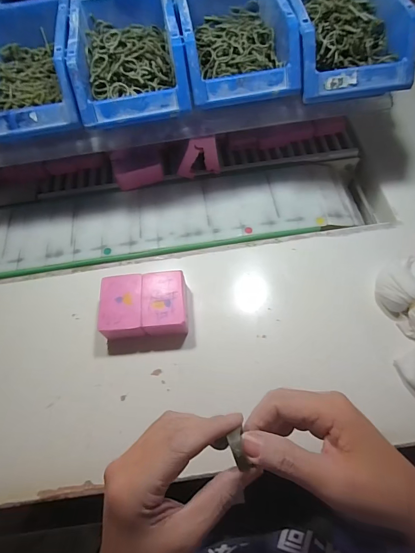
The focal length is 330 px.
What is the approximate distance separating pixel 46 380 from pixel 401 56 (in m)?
0.539

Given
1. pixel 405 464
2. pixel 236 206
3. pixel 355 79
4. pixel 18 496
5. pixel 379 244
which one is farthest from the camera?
pixel 236 206

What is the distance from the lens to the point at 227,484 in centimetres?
21.0

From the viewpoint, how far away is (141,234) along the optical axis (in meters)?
0.457

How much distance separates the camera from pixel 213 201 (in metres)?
0.478

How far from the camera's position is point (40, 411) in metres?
0.368

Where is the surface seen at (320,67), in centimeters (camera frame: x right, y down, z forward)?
(13.0, -24.1, 38.3)

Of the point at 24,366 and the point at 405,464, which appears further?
the point at 24,366

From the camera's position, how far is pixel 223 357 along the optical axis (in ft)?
1.244

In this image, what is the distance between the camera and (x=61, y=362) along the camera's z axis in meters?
0.391

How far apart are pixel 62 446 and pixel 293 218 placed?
1.266 ft

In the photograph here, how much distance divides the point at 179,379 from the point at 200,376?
24 millimetres

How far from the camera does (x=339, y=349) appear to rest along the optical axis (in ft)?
1.238

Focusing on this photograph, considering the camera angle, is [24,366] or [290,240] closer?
[24,366]

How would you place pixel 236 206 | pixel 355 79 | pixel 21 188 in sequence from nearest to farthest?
pixel 355 79
pixel 236 206
pixel 21 188

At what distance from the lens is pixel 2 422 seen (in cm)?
37.0

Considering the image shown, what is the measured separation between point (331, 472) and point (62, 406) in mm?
291

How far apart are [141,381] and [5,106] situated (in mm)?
370

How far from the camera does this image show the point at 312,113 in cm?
40.8

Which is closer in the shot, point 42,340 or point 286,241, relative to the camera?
point 42,340

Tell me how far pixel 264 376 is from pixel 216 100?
0.315 metres

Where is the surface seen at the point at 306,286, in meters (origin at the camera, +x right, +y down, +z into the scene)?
(0.123, 0.013, 0.414)

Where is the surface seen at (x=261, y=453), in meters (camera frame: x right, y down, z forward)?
(0.034, 0.113, 0.212)
